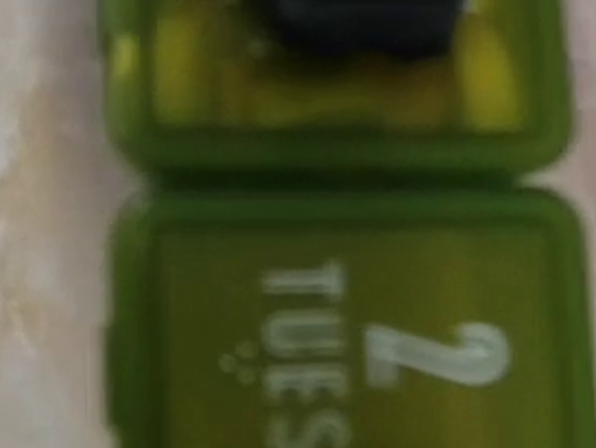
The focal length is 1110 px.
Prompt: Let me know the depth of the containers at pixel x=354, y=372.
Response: 84 mm from the camera.

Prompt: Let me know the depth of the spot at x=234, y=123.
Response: 85 mm from the camera.

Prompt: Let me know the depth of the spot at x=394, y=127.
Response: 87 mm from the camera.

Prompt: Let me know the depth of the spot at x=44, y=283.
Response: 219 mm from the camera.

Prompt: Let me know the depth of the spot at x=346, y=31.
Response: 83 mm from the camera.

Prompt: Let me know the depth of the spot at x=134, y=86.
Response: 84 mm from the camera.

